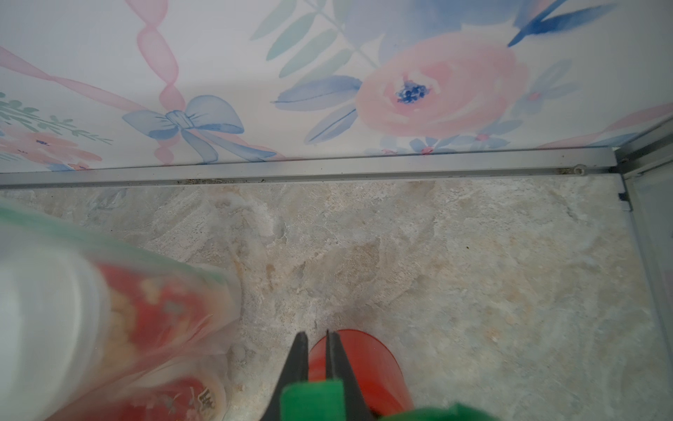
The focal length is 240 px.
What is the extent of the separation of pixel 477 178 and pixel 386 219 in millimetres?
113

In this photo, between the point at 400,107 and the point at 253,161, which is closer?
the point at 400,107

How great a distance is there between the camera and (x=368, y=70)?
19.9cm

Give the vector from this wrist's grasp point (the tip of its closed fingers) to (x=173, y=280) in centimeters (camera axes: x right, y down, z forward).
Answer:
(-12.5, 0.4, 10.4)

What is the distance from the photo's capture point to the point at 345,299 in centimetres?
26.3

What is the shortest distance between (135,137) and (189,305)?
9.45 inches

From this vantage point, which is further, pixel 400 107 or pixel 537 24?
pixel 400 107

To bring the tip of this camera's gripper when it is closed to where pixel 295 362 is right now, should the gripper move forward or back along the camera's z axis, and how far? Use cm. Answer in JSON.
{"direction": "back", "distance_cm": 1.9}

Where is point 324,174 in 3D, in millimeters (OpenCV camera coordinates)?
(3, -44, 311)

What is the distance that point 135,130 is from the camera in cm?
29.8

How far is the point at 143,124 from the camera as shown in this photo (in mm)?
285

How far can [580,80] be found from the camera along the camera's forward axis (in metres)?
0.195

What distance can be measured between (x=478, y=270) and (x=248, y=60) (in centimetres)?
29.1

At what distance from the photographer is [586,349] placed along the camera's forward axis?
21.6cm

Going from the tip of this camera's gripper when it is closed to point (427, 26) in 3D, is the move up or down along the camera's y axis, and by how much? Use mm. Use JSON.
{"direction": "up", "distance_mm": 170}

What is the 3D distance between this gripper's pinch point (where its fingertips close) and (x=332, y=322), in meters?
0.177

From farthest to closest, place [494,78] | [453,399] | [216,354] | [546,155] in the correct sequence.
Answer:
[546,155] > [216,354] > [453,399] > [494,78]

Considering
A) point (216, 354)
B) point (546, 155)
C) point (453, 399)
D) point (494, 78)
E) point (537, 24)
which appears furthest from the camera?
point (546, 155)

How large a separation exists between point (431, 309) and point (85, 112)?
43.7cm

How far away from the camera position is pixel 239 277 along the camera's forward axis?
0.292 meters

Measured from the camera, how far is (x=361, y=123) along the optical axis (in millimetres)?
262

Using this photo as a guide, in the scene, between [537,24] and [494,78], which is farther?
[494,78]

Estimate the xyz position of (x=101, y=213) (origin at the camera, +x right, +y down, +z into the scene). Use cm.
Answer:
(-33.0, 0.5, 35.4)

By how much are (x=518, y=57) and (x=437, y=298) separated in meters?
0.209

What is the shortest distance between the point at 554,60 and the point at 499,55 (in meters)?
0.043

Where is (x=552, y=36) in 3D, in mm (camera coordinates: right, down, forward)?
(162, -113, 165)

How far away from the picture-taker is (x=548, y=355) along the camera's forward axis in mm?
220
